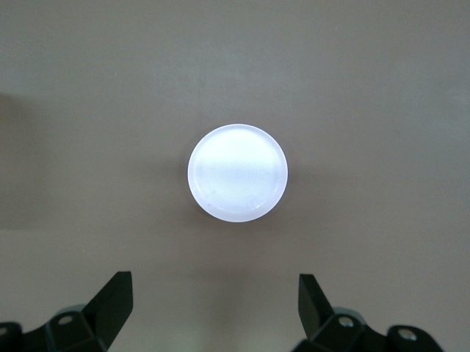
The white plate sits 53.3 centimeters from the camera.
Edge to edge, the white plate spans 18.3 centimeters.
